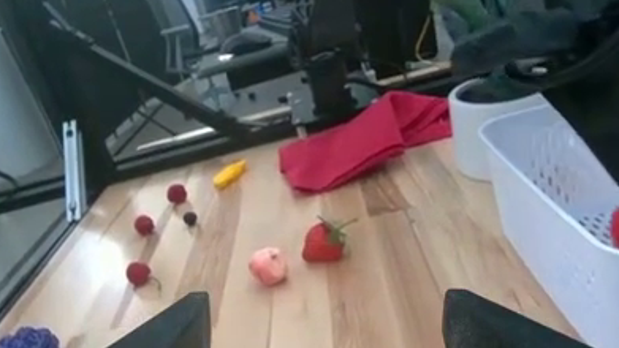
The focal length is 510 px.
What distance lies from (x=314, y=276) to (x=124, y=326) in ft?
0.539

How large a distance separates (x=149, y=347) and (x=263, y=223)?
1.463 feet

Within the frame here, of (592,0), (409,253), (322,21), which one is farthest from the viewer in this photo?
(322,21)

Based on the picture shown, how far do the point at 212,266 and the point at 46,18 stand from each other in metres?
0.450

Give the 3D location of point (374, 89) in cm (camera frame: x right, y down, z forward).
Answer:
(9.2, -12.1, 76.5)

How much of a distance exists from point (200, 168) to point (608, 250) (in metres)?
0.582

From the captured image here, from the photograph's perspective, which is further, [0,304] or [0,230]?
[0,230]

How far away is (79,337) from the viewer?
409mm

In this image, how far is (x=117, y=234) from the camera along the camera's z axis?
1.924 feet

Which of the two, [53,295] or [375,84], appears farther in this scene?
[375,84]

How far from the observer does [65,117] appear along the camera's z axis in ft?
2.388

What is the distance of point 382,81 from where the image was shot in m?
0.841

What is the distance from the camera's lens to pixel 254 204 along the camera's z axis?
56.6cm

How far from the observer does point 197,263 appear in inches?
18.74

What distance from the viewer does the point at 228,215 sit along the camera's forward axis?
1.825 feet

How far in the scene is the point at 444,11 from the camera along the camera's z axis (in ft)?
1.502

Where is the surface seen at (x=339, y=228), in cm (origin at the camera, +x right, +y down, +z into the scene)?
(2.7, 5.0, 46.9)

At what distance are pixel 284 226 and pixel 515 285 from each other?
226mm

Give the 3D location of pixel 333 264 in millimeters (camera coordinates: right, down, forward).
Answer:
(19, 75, 420)

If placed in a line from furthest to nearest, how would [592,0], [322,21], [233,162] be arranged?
[233,162]
[322,21]
[592,0]

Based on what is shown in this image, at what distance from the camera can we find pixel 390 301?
1.180 feet

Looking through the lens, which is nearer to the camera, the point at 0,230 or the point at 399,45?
the point at 0,230

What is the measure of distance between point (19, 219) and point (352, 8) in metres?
0.568
